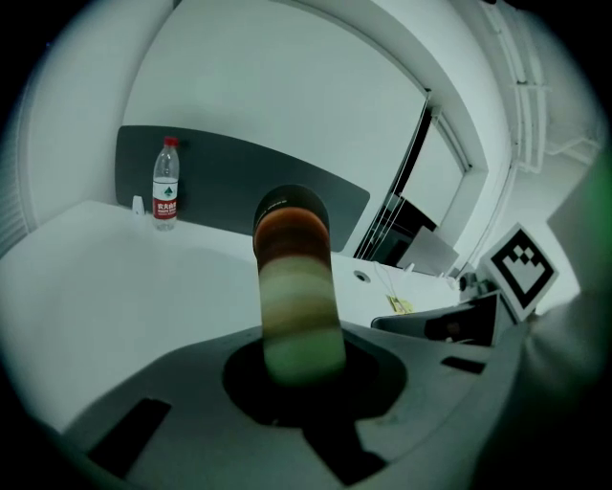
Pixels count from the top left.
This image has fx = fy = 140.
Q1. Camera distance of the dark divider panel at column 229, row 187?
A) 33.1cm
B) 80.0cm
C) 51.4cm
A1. A)

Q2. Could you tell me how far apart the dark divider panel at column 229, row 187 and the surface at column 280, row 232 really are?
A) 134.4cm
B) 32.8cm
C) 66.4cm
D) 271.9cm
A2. B)

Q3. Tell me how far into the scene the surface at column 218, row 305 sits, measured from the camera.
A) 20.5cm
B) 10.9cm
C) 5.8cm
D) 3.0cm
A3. A)

